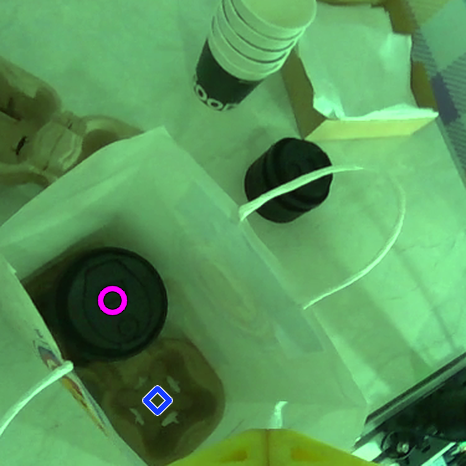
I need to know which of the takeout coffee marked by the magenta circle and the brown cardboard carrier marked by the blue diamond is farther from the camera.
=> brown cardboard carrier
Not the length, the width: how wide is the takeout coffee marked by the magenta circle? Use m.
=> 0.084
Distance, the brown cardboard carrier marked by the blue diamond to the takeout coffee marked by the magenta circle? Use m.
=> 0.172
